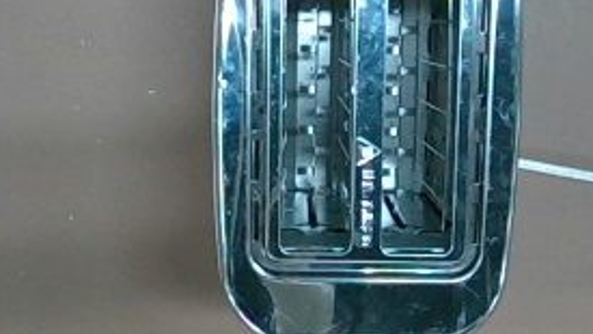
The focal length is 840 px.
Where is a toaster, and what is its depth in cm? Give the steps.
Pixel: (369, 128)
Edges: (214, 107), (518, 107)
Size in pixels = 518 - 214 = 304 px
True size ≈ 15.3 cm
Distance from the camera = focal length * true size / size in pixels = 840 * 15.3 / 304 = 42.3 cm
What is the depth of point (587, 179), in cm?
60.5
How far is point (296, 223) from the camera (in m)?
0.436
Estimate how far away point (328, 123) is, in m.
0.440
